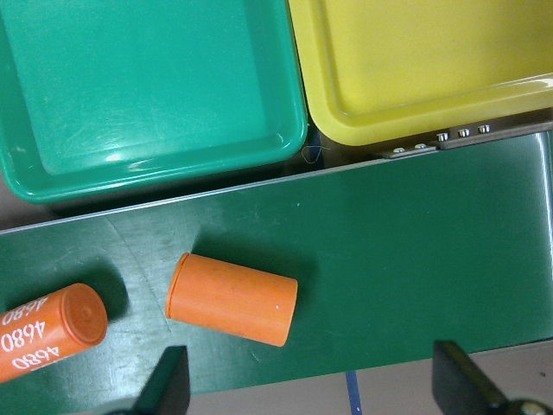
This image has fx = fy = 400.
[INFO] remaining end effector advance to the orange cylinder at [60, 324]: 9.4 cm
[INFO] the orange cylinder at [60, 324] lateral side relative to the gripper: left
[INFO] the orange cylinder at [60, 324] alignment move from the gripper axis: 15.2 cm to the left, then 2.8 cm down
